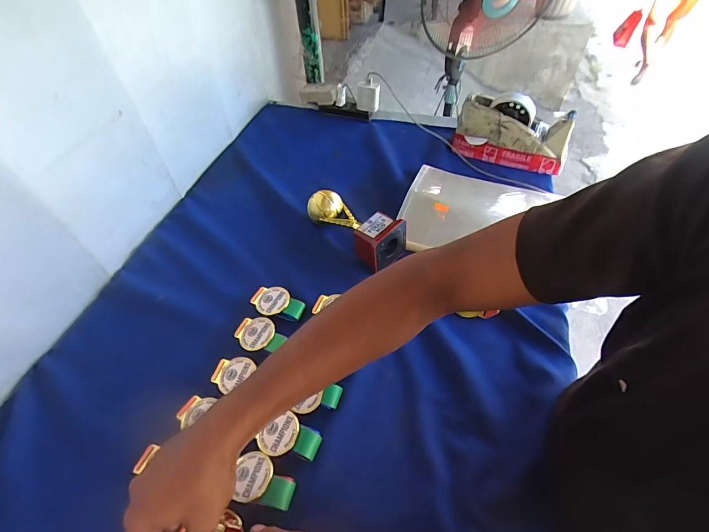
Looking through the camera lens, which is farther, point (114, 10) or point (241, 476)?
point (114, 10)

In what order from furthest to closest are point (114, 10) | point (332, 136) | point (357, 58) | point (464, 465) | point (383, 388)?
point (357, 58) > point (332, 136) > point (114, 10) > point (383, 388) > point (464, 465)

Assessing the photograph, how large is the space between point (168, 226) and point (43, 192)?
0.193m

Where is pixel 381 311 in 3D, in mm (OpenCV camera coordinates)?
(24, 40, 313)

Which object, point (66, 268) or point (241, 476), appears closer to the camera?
point (241, 476)

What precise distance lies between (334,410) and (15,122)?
19.53 inches

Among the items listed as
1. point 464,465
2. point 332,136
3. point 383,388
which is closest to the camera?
point 464,465

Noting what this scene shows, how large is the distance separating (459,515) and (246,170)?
0.672 meters

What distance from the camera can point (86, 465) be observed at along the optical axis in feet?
1.322

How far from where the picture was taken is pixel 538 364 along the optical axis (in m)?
0.450

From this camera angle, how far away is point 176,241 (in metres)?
0.613

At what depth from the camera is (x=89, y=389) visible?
17.58 inches

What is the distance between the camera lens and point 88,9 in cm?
45.5

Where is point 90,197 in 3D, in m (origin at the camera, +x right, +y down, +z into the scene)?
(-0.379, -0.098, 0.514)

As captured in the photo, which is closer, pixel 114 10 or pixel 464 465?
pixel 464 465

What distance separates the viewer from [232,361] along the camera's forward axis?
1.507 ft

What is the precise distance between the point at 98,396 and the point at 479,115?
2.407 ft

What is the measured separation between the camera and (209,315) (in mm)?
513

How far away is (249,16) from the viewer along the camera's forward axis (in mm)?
754

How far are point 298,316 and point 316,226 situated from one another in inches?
6.85

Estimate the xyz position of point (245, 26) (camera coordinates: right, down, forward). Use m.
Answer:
(-0.228, -0.502, 0.749)

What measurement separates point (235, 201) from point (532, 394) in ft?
1.849

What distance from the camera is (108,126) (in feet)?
1.693
